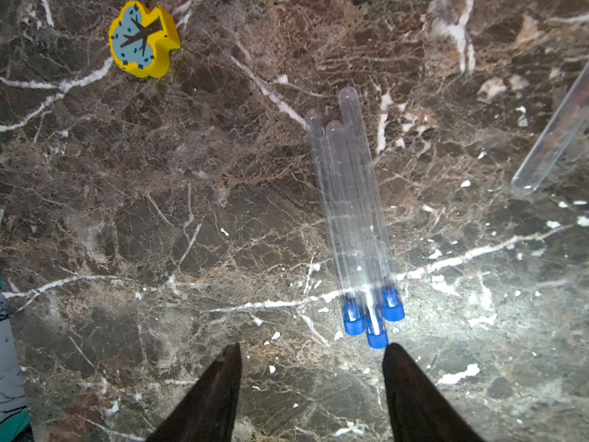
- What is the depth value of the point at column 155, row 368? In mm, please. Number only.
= 261
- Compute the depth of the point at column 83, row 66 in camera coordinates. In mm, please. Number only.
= 232
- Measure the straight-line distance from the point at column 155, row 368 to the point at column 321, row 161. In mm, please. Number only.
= 252
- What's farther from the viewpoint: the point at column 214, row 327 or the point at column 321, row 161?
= point at column 214, row 327
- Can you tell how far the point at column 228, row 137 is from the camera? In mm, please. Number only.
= 206
